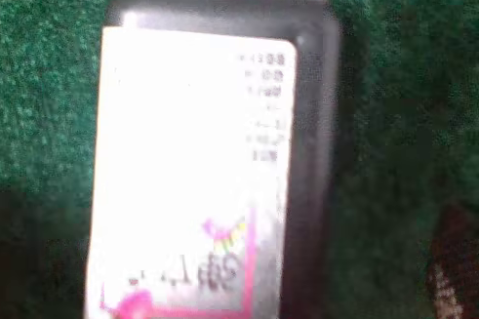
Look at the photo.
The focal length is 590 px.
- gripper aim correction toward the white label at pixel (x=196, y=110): Right: 0.0 centimetres; up: 3.7 centimetres.
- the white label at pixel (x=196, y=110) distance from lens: 9.6 centimetres.
